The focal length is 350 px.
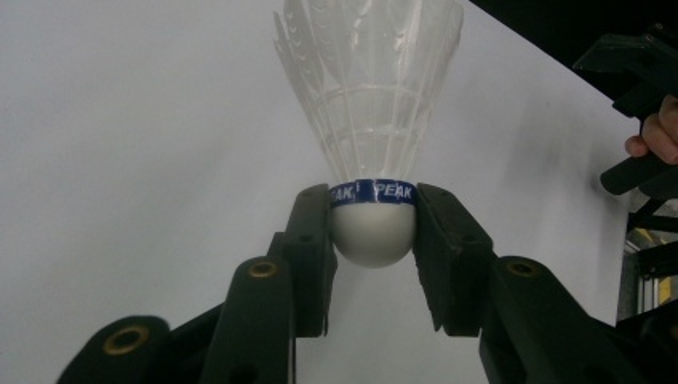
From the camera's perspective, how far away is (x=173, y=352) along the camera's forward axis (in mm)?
61

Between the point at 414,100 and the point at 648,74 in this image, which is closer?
the point at 414,100

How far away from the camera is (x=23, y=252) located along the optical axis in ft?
0.55

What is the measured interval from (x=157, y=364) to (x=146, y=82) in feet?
0.74

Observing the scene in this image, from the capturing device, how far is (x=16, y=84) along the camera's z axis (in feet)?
0.66

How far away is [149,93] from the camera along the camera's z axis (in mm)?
226

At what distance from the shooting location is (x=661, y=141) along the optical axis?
0.26 m

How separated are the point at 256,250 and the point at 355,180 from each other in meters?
0.13

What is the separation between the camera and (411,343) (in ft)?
0.69

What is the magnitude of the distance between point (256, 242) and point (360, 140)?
5.29 inches

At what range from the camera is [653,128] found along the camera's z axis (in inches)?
10.23

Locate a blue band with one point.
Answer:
[373,192]

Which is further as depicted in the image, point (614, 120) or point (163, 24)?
point (614, 120)

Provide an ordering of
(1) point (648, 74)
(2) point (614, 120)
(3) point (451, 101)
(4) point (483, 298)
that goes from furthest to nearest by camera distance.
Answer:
1. (2) point (614, 120)
2. (3) point (451, 101)
3. (1) point (648, 74)
4. (4) point (483, 298)

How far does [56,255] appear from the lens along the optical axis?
0.17 metres

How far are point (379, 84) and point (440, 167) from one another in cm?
20.1

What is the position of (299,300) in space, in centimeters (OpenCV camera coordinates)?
(-0.9, 2.4, 7.6)

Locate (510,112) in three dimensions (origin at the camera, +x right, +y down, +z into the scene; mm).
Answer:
(166, -77, 335)
